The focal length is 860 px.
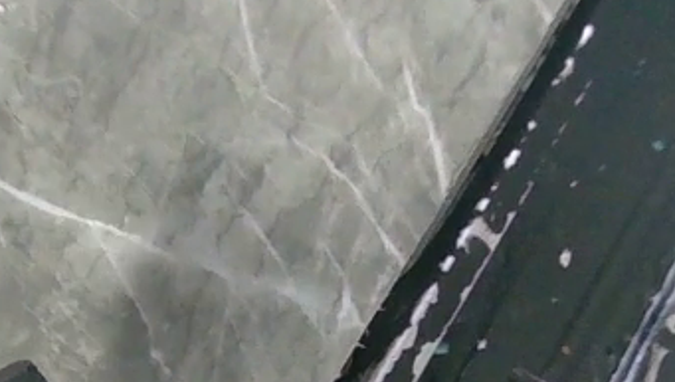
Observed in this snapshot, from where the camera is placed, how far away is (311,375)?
0.20 meters

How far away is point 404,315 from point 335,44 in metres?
0.07

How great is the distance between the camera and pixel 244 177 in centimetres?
19.5

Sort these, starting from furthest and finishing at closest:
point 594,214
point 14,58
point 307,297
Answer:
point 594,214, point 307,297, point 14,58

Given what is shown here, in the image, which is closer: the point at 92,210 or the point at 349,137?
the point at 92,210

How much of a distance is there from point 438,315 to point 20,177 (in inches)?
4.04

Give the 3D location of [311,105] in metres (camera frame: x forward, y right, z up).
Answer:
(0.202, -0.006, 0.019)

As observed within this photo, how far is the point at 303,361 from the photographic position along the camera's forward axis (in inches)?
7.77

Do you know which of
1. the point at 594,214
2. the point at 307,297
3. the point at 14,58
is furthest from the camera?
the point at 594,214

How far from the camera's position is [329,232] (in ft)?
0.66

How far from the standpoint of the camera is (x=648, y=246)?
234mm

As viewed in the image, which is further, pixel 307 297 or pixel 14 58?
pixel 307 297

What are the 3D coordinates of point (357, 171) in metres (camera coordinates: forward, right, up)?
(0.205, 0.004, 0.004)

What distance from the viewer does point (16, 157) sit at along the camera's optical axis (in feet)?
0.58

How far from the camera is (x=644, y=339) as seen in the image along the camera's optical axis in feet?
0.75

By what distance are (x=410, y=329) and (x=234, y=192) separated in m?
0.06

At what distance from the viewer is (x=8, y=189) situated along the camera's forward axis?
0.578ft

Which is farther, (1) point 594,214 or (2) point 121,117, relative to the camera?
(1) point 594,214

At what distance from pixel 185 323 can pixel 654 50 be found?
0.478ft

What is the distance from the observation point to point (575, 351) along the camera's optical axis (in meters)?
0.22

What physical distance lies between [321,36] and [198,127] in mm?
37

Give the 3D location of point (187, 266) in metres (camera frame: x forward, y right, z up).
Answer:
(0.189, -0.034, -0.017)
